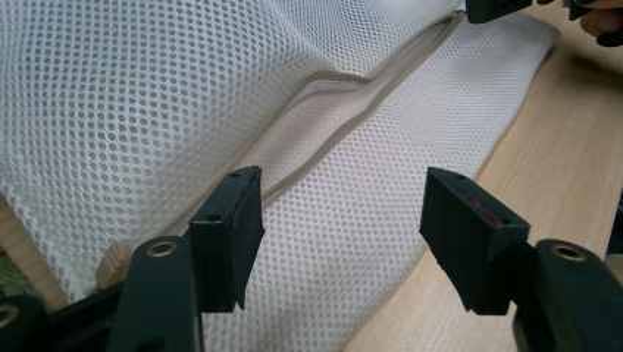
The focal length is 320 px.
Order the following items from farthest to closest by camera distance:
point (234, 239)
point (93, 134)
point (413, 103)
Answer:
point (413, 103), point (93, 134), point (234, 239)

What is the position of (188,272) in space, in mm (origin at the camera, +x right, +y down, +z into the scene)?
(-23, 18, 60)

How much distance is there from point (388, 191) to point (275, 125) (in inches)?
3.18

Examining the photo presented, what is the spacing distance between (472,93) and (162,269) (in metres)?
0.255

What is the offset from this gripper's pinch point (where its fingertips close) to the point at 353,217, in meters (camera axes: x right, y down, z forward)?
(0.013, 0.016, 0.064)

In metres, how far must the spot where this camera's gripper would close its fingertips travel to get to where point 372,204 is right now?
0.075

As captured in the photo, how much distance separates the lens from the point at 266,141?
0.636 ft

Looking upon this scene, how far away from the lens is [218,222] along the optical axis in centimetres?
7.0

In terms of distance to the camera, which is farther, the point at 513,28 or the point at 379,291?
the point at 513,28

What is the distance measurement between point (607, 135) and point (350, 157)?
221mm

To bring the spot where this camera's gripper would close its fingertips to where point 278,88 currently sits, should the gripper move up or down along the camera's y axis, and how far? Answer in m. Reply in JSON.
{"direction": "up", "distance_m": 0.056}

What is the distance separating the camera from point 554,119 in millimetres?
254

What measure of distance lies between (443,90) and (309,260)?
0.561 ft

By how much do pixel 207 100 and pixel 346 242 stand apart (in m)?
0.099

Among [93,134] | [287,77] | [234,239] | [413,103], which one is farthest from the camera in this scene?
[413,103]

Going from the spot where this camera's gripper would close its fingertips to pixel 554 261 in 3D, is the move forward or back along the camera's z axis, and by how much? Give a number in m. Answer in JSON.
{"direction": "back", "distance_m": 0.052}

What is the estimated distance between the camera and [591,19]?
25.5 centimetres

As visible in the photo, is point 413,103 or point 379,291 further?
point 413,103

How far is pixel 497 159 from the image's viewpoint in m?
0.221

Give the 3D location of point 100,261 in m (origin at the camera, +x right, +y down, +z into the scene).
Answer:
(-0.077, 0.031, 0.116)

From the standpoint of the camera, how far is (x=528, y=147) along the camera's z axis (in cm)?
23.3

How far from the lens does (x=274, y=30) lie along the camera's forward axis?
0.170m

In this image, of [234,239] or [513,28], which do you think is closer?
[234,239]

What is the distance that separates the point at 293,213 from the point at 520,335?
120mm

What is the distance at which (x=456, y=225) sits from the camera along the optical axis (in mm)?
84

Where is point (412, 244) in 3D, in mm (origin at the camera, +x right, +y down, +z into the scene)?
(55, 37, 175)

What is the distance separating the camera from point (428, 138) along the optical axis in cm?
21.7
